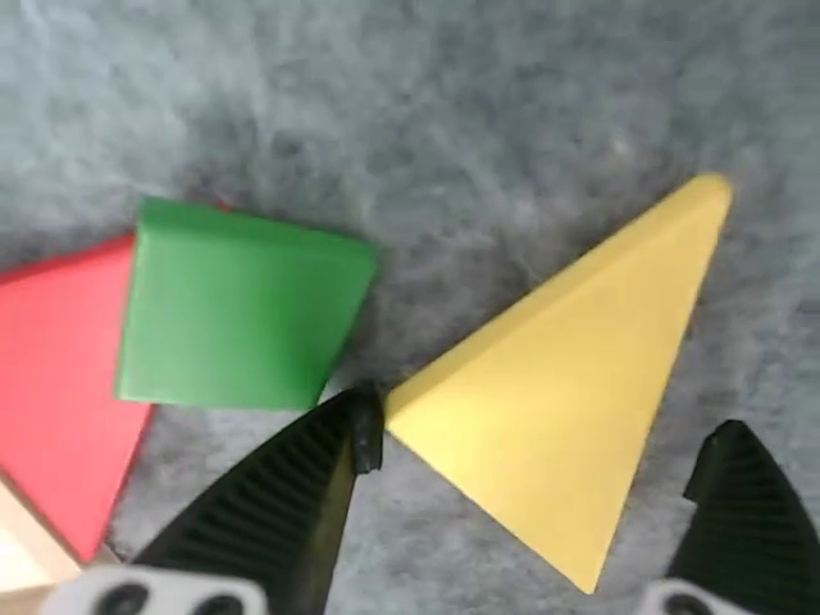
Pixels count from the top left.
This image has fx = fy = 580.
Relative to the camera, where is the green square? Axes are x forward, y left, z up; units are cm. Answer: 9.4, 2.6, -0.1
